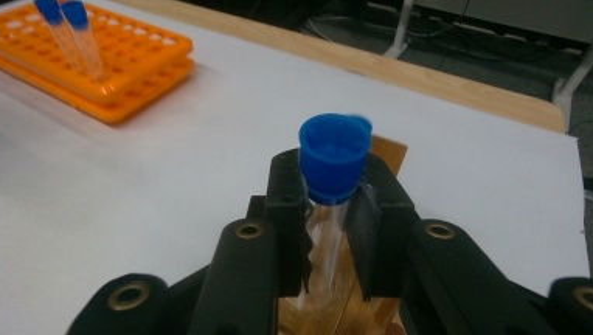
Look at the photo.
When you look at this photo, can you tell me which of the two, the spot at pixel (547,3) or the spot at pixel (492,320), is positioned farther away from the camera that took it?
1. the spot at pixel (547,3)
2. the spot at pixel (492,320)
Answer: 1
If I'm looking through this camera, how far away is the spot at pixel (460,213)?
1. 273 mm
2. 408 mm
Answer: 1
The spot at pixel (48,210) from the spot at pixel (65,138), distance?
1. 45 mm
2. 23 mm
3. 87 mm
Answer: 3
